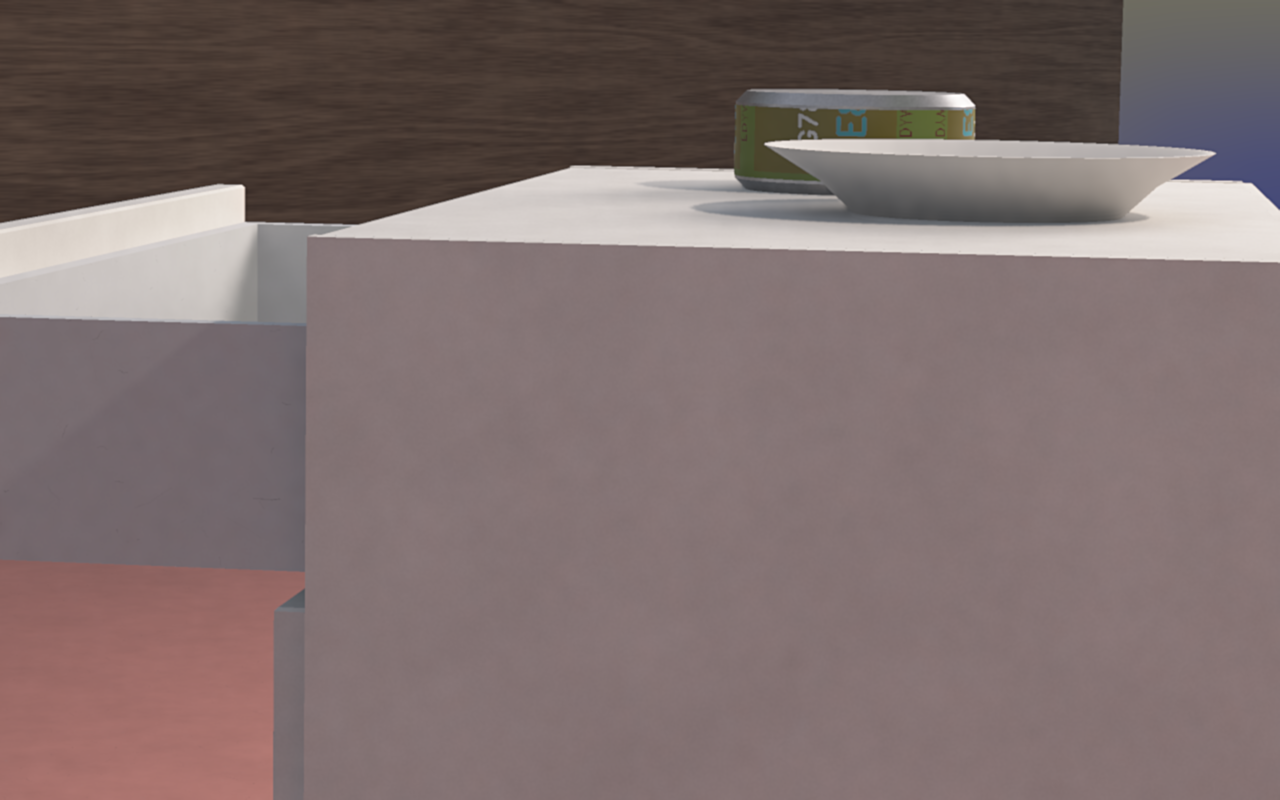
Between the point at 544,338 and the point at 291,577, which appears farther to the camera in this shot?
the point at 291,577

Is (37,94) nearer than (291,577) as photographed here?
No

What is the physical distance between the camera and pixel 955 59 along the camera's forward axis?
6.228 metres

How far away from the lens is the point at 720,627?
869mm

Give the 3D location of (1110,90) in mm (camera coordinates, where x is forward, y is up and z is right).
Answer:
(6608, 623, 948)

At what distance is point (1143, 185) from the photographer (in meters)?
1.002

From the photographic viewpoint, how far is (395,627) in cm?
88.1

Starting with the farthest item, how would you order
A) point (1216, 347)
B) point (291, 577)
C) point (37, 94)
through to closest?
point (37, 94)
point (291, 577)
point (1216, 347)

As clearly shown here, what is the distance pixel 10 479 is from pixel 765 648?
0.705 feet

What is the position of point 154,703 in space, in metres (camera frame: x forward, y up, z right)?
(2.523, -0.233, -0.373)

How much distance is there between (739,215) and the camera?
1009mm

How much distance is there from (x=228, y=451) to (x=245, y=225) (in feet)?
1.383

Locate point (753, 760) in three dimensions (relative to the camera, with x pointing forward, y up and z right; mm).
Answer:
(871, -96, 30)

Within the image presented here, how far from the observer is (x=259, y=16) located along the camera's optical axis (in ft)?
16.292

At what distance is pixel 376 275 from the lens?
871 millimetres

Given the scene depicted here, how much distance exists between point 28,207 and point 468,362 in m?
3.913

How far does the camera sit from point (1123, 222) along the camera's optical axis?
1.008m

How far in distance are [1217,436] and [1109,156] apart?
0.817 feet

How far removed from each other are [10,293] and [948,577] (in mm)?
328

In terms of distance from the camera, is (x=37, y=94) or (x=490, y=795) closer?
(x=490, y=795)

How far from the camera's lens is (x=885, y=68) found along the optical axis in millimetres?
6076

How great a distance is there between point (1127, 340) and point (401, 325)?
0.626 feet

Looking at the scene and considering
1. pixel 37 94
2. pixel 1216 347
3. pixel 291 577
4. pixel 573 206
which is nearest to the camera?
pixel 1216 347
